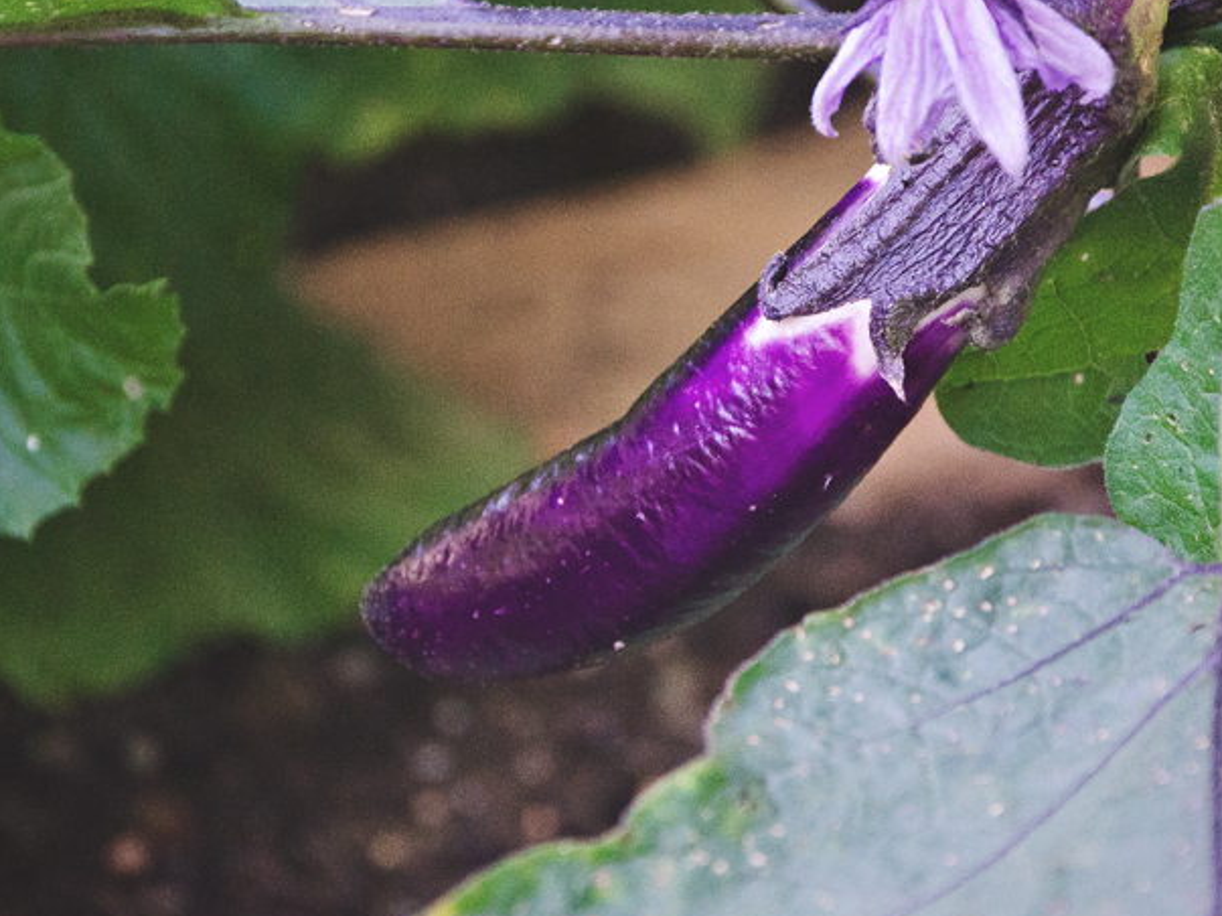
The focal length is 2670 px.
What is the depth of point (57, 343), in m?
0.459
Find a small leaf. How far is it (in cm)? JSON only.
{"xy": [1148, 250], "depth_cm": 40.2}
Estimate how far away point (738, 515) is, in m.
0.367
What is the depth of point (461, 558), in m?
0.388
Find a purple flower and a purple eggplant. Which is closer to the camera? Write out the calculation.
Purple flower: pixel (959, 59), depth ≈ 32.0 cm
Purple eggplant: pixel (791, 371), depth ≈ 36.1 cm
Compare the depths: 32.0 < 36.1
Closer: purple flower
